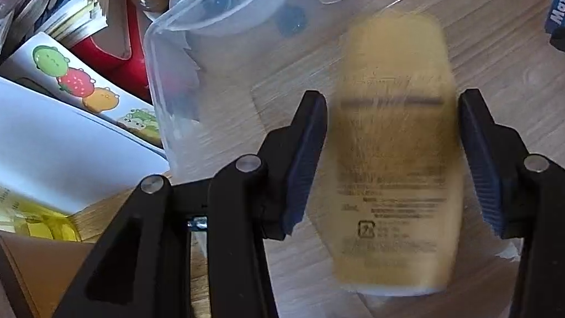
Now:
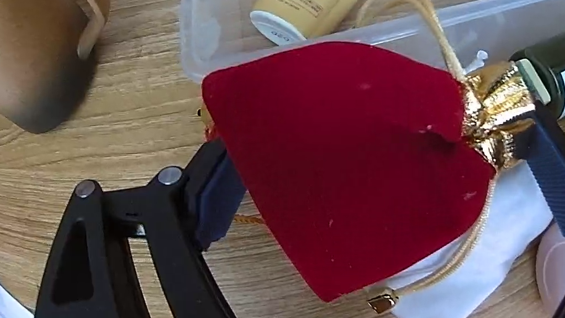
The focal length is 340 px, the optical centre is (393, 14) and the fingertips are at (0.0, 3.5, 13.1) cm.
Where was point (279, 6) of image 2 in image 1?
[378, 273]
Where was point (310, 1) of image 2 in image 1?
[413, 244]
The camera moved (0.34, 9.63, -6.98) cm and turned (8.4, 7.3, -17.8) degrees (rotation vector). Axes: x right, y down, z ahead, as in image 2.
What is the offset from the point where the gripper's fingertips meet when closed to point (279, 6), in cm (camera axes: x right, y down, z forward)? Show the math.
Match in image 1: (378, 273)
Lens distortion: too large to triangulate
Depth ≈ 15.1 cm
Right of the camera = (x - centre x) * depth / focal length = (279 - 393) * 15.1 / 340 = -5.1 cm
Down from the camera = (y - centre y) * depth / focal length = (6 - 14) * 15.1 / 340 = -0.4 cm
Offset = (right, down, depth) - fingertips = (-5.1, -0.4, 15.1) - (0.0, 3.5, 13.1) = (-5.1, -3.9, 2.0) cm
Would closing now pinch that exact spot? no
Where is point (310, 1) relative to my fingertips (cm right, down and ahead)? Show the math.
Match in image 1: (413, 244)
Lens distortion: too large to triangulate
Depth ≈ 15.6 cm
Right of the camera = (x - centre x) * depth / focal length = (310 - 393) * 15.6 / 340 = -3.8 cm
Down from the camera = (y - centre y) * depth / focal length = (1 - 14) * 15.6 / 340 = -0.6 cm
Offset = (right, down, depth) - fingertips = (-3.8, -0.6, 15.6) - (0.0, 3.5, 13.1) = (-3.8, -4.1, 2.5) cm
Would closing now pinch that exact spot? no
